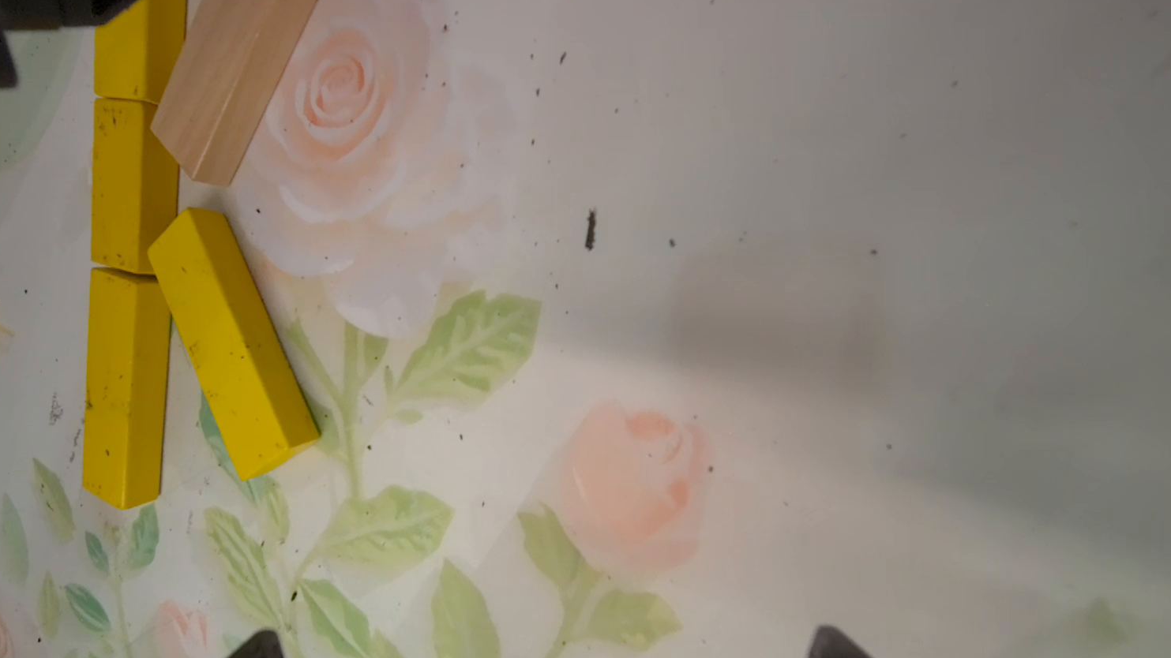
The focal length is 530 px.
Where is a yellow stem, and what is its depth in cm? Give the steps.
Position in the image: (123, 383)
Endpoints: (120, 509), (132, 274)
Size in pixels = sqrt((132 - 120)^2 + (509 - 274)^2) = 235 px
Real size: about 9.4 cm
Distance from the camera = focal length * real size / size in pixels = 530 * 9.4 / 235 = 21.2 cm
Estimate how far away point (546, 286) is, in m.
0.159
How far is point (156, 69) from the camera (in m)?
0.206
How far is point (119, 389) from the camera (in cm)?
21.8
